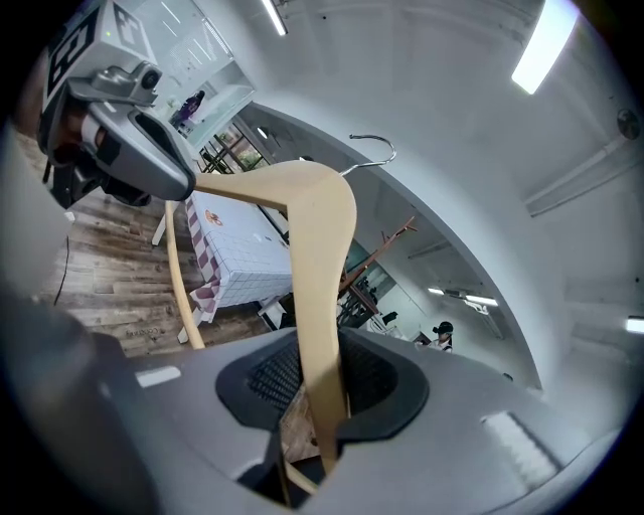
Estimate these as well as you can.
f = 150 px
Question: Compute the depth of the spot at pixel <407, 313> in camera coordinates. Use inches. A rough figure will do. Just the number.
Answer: 229

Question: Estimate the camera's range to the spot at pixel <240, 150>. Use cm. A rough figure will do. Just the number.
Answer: 550

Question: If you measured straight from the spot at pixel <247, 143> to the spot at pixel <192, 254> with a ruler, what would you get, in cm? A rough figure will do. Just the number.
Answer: 671

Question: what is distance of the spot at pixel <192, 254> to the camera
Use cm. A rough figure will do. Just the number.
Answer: 131

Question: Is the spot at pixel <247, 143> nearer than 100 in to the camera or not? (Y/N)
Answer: N.

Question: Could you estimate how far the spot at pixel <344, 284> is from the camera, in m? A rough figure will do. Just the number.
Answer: 1.08

